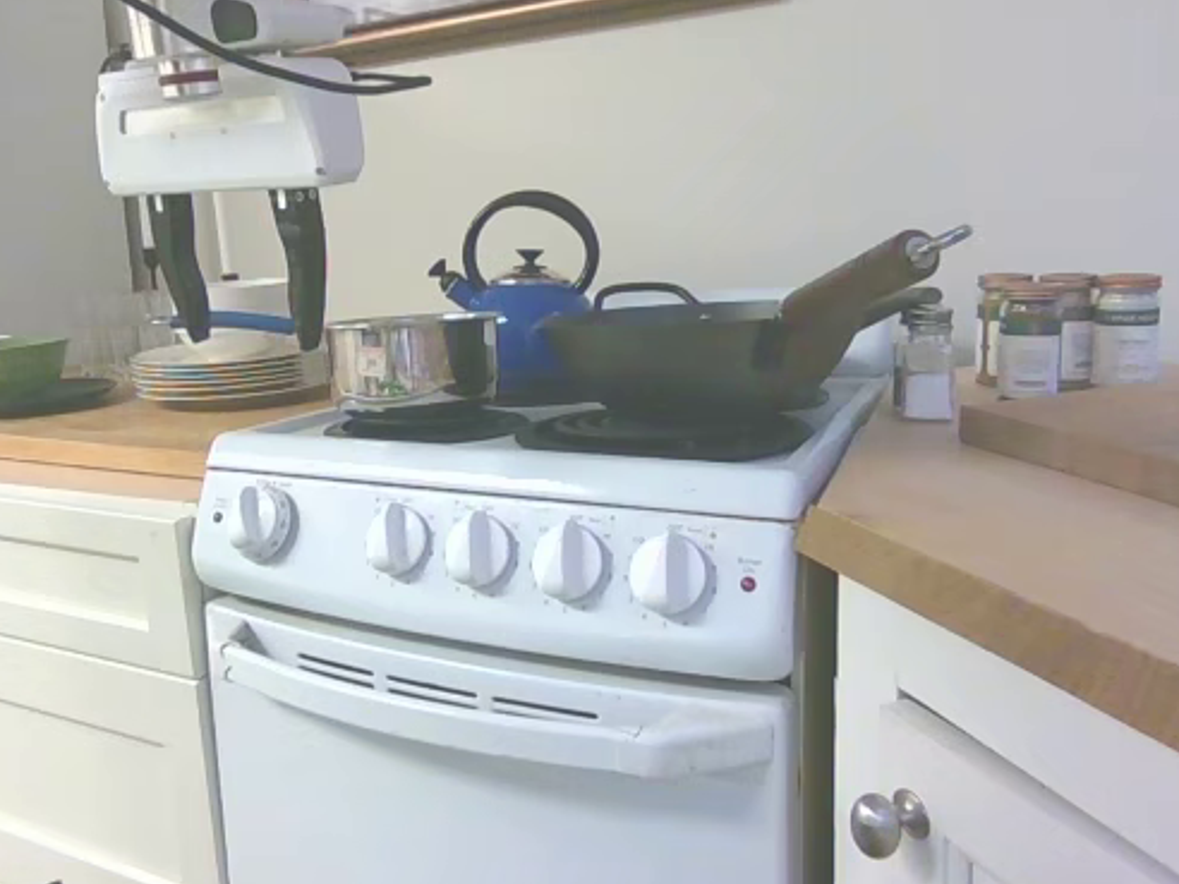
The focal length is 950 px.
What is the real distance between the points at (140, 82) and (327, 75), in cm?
14.0
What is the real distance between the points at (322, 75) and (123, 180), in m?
0.178
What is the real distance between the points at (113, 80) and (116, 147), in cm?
4.2
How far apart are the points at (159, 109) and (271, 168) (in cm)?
10.0
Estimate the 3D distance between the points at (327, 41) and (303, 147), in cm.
6.4
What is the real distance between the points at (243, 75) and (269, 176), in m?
0.057
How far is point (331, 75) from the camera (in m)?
0.539
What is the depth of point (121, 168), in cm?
62.1
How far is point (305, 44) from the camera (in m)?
0.534
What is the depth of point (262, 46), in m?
0.523
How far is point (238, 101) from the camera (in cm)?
55.9
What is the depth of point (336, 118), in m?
0.538
